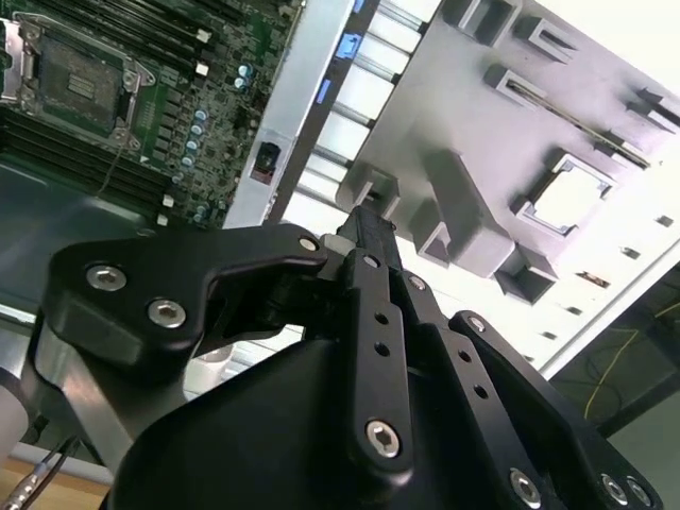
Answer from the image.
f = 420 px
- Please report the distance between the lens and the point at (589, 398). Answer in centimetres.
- about 170.9 centimetres
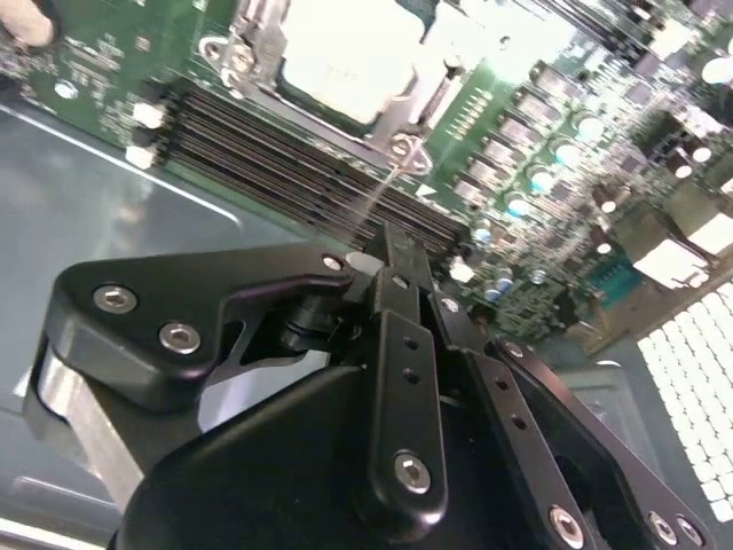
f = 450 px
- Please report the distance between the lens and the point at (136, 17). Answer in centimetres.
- about 17.1 centimetres
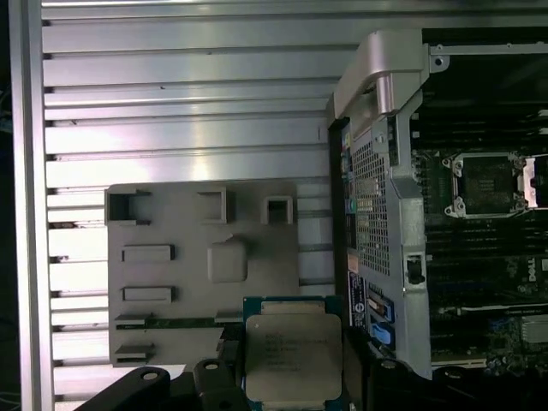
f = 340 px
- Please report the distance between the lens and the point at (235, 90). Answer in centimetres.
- about 40.1 centimetres
